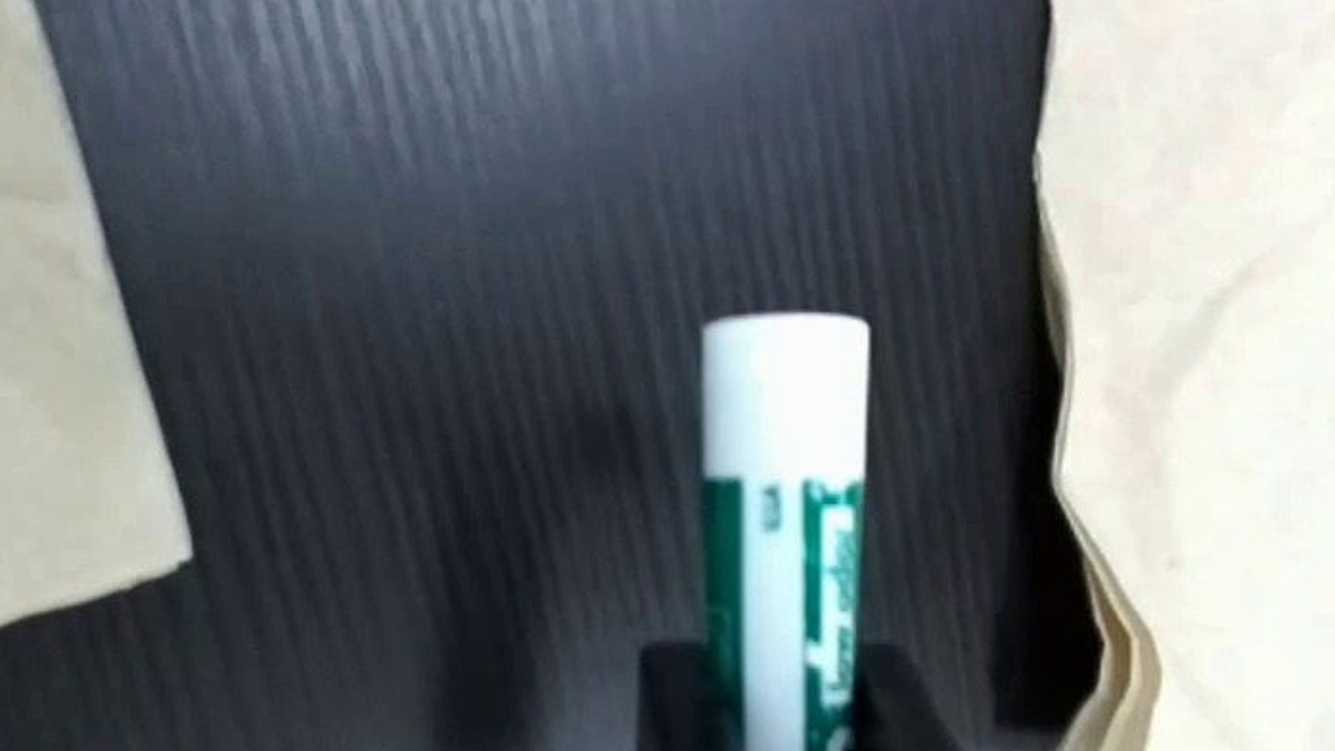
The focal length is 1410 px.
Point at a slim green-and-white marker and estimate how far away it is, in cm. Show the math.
Location: (786, 399)
Edge pixels: (705, 637), (857, 637)
Apparent span = 857 - 705 = 152 px
Real span: about 1.7 cm
Depth = focal length * real span / apparent span = 1410 * 1.7 / 152 = 15.8 cm
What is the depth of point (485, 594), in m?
0.21
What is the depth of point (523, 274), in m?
0.20
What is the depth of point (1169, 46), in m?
0.21
